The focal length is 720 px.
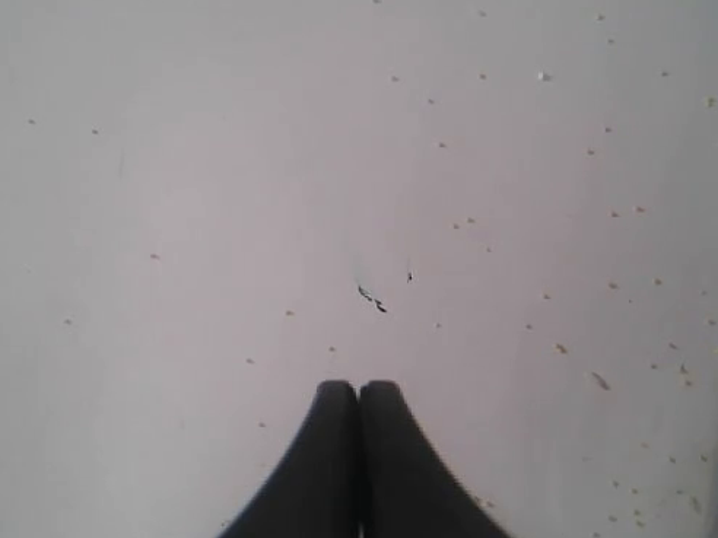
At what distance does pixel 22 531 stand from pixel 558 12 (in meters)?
0.283

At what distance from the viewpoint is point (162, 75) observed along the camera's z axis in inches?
10.82

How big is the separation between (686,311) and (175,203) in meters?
0.194

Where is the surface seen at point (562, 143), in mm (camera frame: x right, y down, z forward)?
(76, -47, 268)

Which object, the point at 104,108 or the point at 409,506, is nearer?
the point at 409,506

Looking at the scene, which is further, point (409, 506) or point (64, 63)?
point (64, 63)

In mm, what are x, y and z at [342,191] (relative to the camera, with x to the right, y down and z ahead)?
(-6, -30, 272)

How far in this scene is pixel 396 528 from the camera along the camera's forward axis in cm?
7.6

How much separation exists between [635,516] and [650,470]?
0.058 ft

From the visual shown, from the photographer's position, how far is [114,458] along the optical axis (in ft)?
0.913

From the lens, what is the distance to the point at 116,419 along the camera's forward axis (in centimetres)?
27.8

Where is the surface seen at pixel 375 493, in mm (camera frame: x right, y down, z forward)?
(2, 26, 85)

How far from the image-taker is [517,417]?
27.0cm

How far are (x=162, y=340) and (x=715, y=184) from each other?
21.4 centimetres

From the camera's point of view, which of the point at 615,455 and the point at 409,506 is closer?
the point at 409,506

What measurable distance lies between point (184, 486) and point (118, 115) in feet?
0.474

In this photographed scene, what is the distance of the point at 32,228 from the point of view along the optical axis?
0.278 meters

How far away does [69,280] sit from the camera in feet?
0.911

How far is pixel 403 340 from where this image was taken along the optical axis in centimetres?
27.2

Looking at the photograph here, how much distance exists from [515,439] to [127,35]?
213mm

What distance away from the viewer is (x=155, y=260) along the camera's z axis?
0.906 feet
